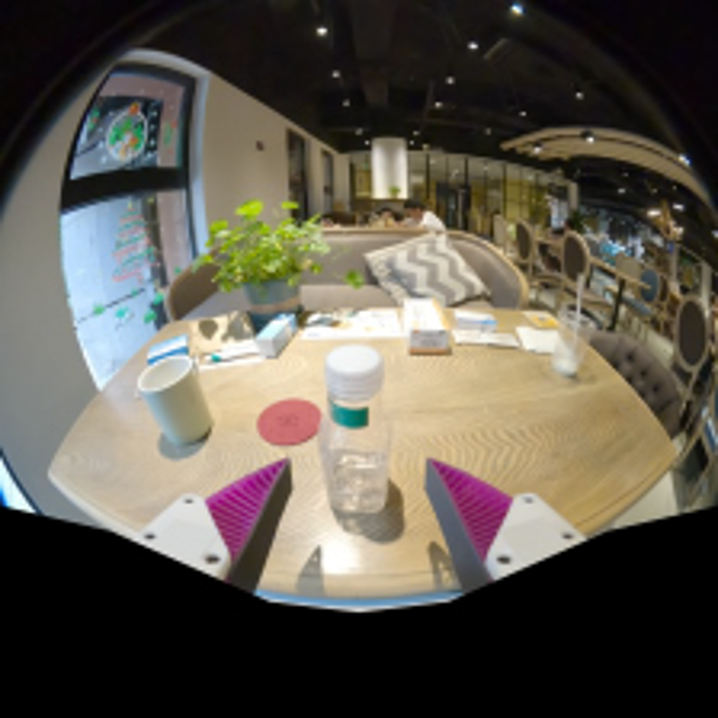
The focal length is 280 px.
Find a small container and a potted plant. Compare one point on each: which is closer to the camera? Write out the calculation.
Small container: at (354, 434), depth ≈ 19.9 cm
Potted plant: at (254, 258), depth ≈ 53.1 cm
Compare the depths: 19.9 < 53.1
Closer: small container
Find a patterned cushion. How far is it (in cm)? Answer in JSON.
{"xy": [434, 267], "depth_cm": 127.9}
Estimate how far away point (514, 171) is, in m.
4.62
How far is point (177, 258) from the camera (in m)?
1.49
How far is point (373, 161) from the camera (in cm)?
427.5
